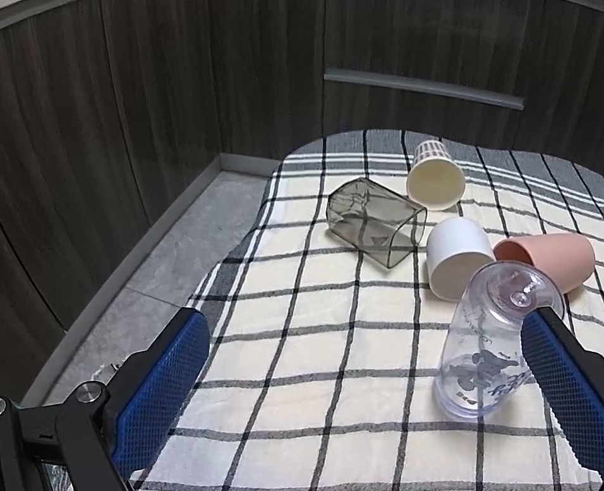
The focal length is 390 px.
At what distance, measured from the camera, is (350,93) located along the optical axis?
1086 mm

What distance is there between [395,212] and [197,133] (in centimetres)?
98.9

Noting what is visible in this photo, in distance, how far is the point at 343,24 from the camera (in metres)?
0.95

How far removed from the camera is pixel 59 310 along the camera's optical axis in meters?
0.79

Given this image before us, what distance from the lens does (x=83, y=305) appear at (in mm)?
868

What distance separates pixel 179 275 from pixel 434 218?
32.36 inches

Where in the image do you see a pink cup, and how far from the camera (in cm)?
(549,255), 31.3 cm

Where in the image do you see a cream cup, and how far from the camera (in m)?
[433, 178], 0.455 m

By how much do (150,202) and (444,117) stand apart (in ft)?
2.93

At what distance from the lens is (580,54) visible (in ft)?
2.47

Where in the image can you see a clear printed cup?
[485,341]

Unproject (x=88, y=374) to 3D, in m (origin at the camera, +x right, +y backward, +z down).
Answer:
(-0.546, -0.837, 0.330)

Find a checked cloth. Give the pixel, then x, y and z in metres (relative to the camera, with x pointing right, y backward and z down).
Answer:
(305,341), at (0.001, -0.344, 0.087)

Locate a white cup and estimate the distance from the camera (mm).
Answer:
(456, 255), 330 mm

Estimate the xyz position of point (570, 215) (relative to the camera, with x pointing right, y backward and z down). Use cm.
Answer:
(37.7, -45.4, -3.4)

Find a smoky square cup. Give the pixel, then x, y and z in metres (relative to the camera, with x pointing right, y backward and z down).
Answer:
[373,226], at (0.071, -0.384, -0.019)

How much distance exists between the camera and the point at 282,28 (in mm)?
1015

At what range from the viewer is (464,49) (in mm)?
884

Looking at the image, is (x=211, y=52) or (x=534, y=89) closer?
(x=534, y=89)

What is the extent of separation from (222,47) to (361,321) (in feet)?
3.54

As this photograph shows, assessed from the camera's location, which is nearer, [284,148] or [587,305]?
[587,305]

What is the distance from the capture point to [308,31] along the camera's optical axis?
3.277 ft

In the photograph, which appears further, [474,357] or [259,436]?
[259,436]
